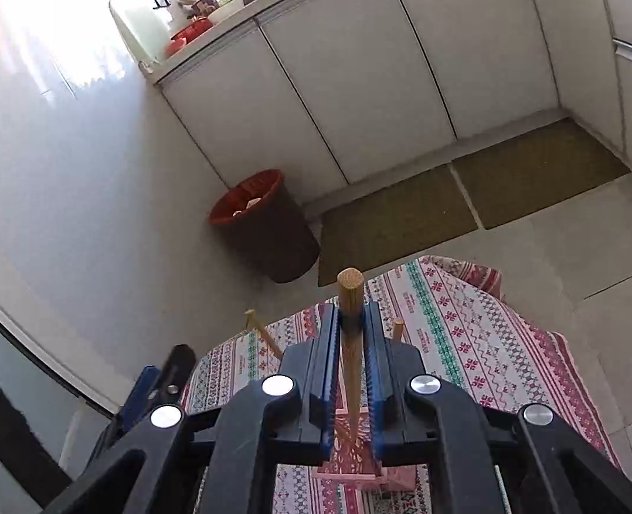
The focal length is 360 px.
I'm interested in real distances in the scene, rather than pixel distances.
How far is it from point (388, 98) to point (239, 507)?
113.4 centimetres

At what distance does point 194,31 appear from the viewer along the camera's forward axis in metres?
1.019

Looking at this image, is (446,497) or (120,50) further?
(120,50)

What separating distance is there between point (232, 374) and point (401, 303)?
32.4 centimetres

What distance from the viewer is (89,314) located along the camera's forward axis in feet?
2.024

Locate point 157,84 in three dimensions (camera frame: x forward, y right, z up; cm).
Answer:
(102.5, -54.5, 55.8)

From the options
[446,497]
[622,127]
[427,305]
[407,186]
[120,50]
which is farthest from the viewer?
[407,186]

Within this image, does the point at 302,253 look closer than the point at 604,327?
No

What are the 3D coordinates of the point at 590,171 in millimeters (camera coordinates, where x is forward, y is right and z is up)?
(803, 789, 234)

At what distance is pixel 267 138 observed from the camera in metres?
1.145

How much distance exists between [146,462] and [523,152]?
4.117 feet

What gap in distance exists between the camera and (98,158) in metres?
0.750

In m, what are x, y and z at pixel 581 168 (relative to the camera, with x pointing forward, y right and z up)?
(0.828, 0.774, 0.247)

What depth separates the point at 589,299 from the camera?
1.955 feet

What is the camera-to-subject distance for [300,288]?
3.723 feet

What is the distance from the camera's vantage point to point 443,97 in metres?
1.000

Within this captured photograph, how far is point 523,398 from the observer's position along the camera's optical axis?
339 millimetres

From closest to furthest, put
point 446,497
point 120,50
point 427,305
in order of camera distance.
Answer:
point 446,497 < point 427,305 < point 120,50

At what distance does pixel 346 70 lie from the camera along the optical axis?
97.3cm

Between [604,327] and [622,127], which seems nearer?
[604,327]

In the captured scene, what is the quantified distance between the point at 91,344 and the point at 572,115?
148.5cm

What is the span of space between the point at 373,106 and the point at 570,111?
0.675 metres

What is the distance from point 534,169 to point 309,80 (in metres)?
0.750
